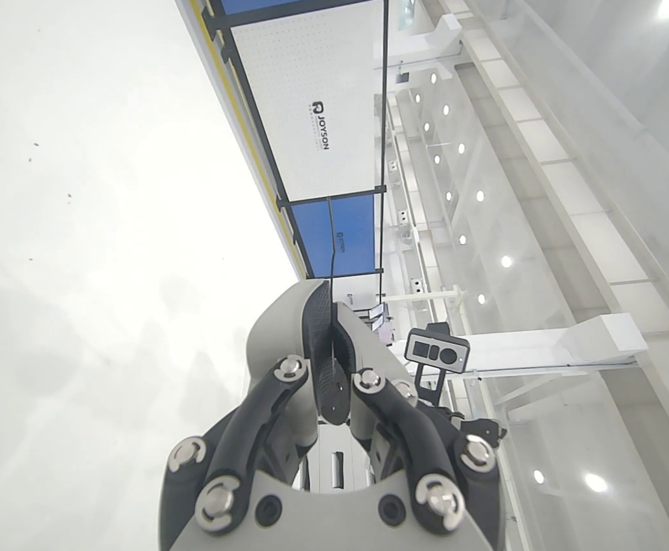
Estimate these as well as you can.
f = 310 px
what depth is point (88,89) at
It's 0.213 m away.
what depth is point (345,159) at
It's 2.345 m away.
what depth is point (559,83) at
It's 4.086 m away.
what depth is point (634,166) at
It's 3.336 m away.
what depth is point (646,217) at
It's 3.284 m away.
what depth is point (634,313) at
It's 3.219 m away.
